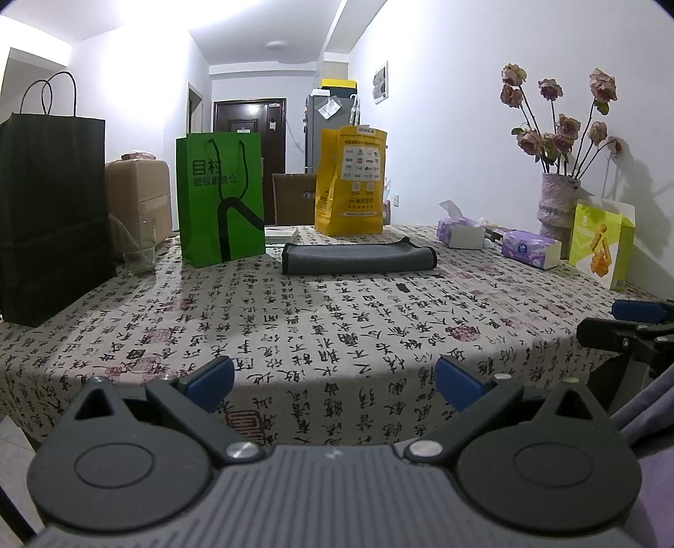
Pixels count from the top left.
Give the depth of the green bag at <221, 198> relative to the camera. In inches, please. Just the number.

23.5

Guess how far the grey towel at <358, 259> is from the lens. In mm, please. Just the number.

576

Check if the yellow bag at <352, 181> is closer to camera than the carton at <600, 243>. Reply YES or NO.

NO

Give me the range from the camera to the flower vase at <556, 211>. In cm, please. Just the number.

71.2

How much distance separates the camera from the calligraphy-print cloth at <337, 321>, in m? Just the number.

0.400

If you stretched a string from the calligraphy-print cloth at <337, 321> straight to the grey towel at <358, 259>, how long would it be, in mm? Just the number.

201

